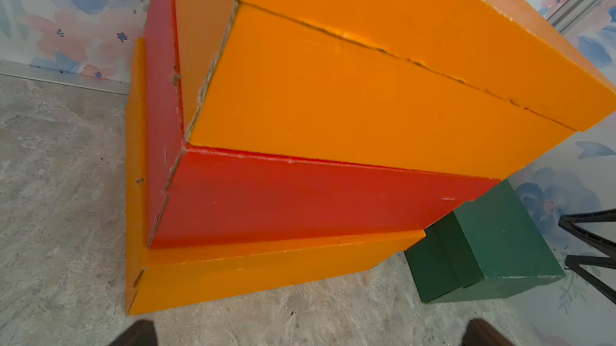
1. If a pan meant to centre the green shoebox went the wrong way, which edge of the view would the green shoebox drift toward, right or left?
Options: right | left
right
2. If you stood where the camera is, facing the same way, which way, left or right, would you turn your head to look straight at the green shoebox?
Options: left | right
right
